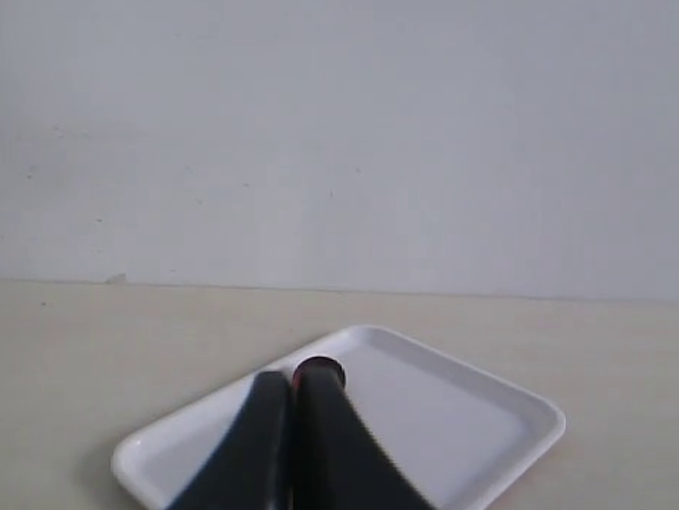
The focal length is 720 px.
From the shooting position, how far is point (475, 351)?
60.4 centimetres

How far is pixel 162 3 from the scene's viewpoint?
59.4 cm

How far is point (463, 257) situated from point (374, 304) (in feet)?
0.31

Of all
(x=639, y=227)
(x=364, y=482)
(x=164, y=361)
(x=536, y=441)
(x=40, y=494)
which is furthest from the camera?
(x=639, y=227)

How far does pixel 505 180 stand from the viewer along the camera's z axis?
652 mm

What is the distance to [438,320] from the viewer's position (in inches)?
25.61

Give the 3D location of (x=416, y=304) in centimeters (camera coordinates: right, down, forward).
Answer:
(7.1, 4.5, 67.9)

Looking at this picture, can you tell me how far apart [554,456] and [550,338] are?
161mm

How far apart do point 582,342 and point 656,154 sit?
0.17 meters

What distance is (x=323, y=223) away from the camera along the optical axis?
2.207ft

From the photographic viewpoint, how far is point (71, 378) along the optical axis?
547mm

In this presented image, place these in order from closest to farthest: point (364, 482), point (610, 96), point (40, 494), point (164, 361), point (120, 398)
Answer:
1. point (364, 482)
2. point (40, 494)
3. point (120, 398)
4. point (164, 361)
5. point (610, 96)

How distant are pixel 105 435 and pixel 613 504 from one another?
1.052ft

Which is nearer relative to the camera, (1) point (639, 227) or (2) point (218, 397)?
(2) point (218, 397)

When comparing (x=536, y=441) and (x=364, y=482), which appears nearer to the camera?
(x=364, y=482)

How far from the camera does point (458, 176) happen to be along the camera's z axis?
0.65 m

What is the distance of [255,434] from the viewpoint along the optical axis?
9.3cm

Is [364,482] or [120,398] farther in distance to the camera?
[120,398]

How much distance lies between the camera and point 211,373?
558 mm

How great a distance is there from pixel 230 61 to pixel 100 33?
0.11m

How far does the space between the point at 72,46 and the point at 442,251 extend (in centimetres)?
37.6

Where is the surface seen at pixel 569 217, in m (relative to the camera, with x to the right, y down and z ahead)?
(0.205, -0.034, 0.665)

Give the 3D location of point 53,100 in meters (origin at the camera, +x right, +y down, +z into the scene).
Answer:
(-0.254, -0.137, 0.631)
